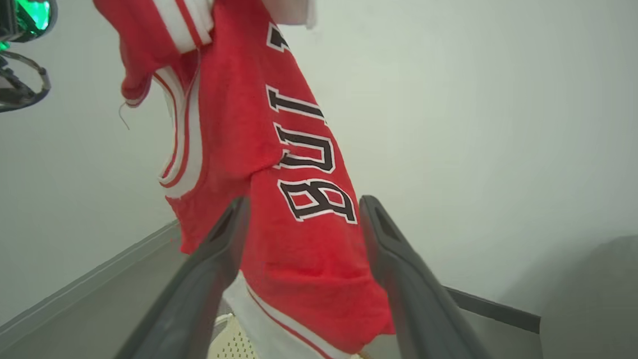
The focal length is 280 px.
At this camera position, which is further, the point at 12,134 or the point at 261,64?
the point at 12,134

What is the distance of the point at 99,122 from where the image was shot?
2.261ft

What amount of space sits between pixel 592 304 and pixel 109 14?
0.565m

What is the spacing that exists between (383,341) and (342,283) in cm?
54.6

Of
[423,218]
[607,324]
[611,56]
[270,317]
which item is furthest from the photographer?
[423,218]

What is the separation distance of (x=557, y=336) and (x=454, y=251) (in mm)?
219

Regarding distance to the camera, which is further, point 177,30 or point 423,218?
point 423,218

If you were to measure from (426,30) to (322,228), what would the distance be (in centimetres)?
45.7

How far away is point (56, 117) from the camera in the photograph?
0.618 metres

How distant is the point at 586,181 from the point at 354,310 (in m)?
0.497

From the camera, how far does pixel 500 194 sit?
50.1cm

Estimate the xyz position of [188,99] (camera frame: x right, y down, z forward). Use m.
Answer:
(-0.073, -0.045, 0.156)

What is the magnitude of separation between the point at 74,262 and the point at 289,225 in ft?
2.747

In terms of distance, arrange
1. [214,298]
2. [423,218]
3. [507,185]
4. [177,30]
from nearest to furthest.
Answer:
[214,298] → [177,30] → [507,185] → [423,218]

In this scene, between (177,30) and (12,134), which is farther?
(12,134)

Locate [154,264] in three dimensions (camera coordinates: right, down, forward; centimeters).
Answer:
(-52.8, 27.3, 85.8)

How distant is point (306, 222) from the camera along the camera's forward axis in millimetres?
148

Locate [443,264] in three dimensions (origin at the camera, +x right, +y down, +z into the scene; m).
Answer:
(0.282, 0.193, 0.614)

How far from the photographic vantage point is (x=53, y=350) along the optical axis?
1.944 ft

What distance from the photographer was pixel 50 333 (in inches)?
24.98

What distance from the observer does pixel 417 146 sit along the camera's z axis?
547 mm

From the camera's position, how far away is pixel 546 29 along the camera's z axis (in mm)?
391

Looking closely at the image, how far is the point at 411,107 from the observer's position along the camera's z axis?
0.528 meters
